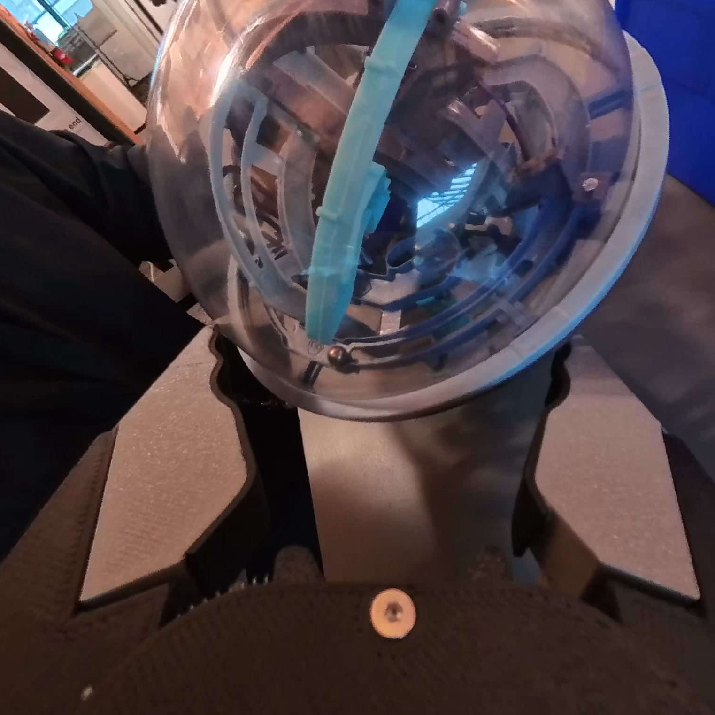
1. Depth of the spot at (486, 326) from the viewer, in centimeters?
Close to 8.9 cm.
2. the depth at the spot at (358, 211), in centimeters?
It's roughly 7.6 cm from the lens.
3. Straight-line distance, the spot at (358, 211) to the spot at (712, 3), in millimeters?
That's roughly 140 mm.
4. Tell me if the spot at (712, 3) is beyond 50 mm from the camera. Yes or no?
Yes
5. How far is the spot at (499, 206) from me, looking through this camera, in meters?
0.083 m.
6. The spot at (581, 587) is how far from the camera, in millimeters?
The camera is 59 mm from the spot at (581, 587).
